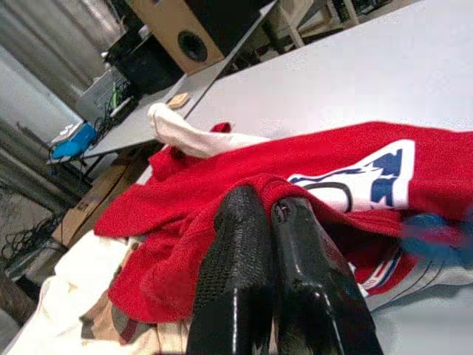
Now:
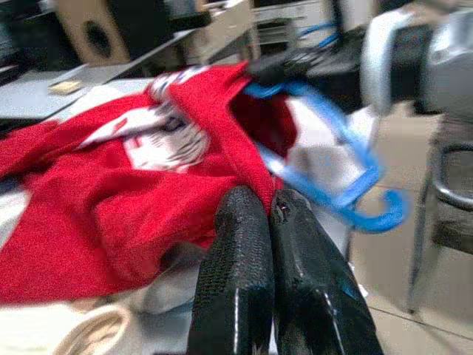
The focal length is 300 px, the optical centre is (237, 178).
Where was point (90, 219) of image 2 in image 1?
hidden
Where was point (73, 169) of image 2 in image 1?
hidden
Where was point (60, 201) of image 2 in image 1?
hidden
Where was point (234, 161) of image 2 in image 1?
moved
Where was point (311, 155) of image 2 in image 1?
out of view
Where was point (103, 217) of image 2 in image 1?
hidden
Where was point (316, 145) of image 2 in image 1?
out of view
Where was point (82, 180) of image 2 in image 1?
hidden
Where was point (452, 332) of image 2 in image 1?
out of view
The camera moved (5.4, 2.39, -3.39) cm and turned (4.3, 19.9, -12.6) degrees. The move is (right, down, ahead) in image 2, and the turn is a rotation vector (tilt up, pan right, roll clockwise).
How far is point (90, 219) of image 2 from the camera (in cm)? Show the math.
Match in image 1: hidden, so can't triangulate
Depth ≈ 21.0 cm
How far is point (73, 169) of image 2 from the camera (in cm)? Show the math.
Match in image 1: hidden, so can't triangulate
Depth ≈ 23.7 cm
